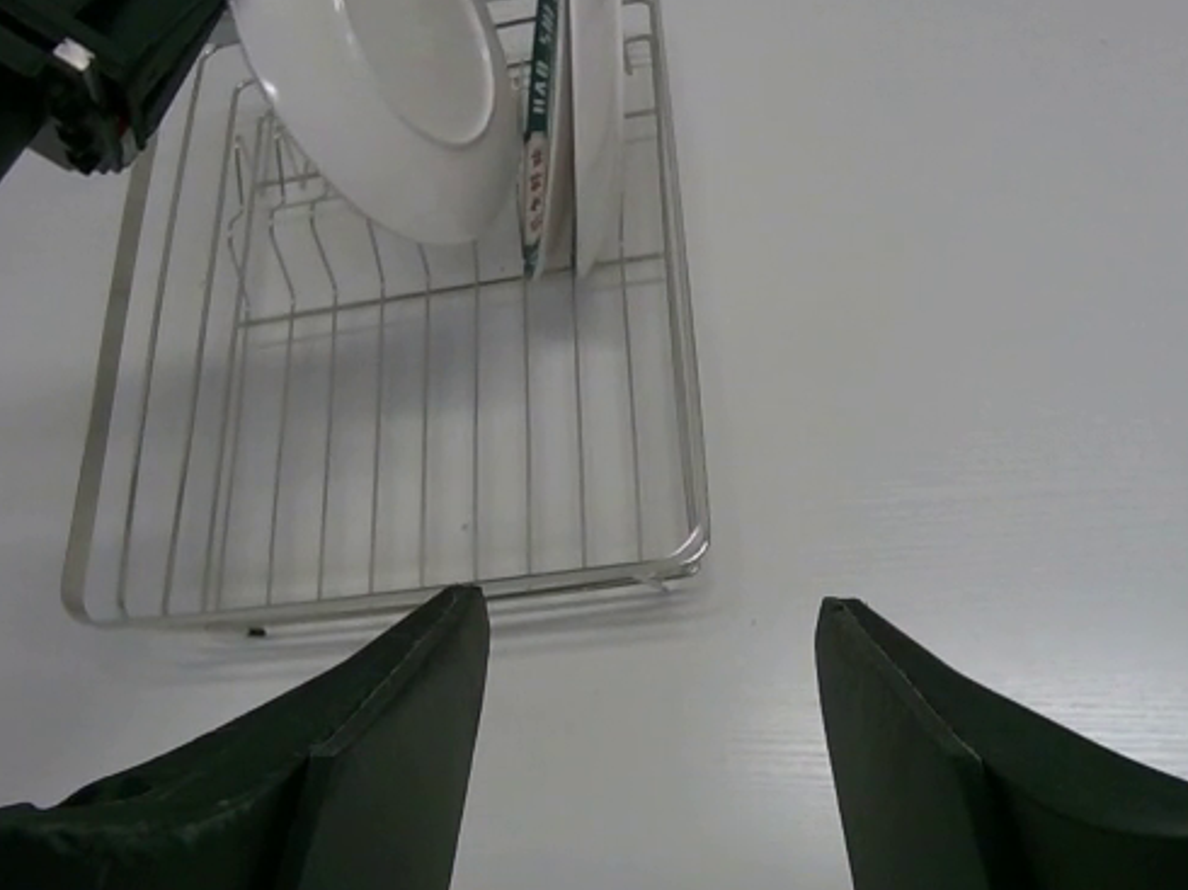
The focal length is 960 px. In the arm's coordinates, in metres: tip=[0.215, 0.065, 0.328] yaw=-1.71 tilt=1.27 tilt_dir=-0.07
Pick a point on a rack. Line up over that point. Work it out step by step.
Rack: pixel (389, 430)
Spot straight below the gripper: (797, 796)
Offset right in the image ≈ -0.226 m
Offset up in the image ≈ 0.211 m
Image right, in the arm's axes = (cos(yaw), sin(yaw)) = (cos(-1.71), sin(-1.71)) = (-0.139, -0.990)
Image up, in the arm's axes = (-sin(yaw), cos(yaw)) = (0.990, -0.139)
Move = offset right · image right + offset up · image up = -0.226 · (-0.139, -0.990) + 0.211 · (0.990, -0.139) = (0.240, 0.194) m
Target = tip + move = (0.215, 0.065) + (0.240, 0.194) = (0.455, 0.259) m
Length of the move = √(0.240² + 0.194²) = 0.309 m
Lined up before the move (within 0.02 m)? 0.309 ≥ 0.02, so no
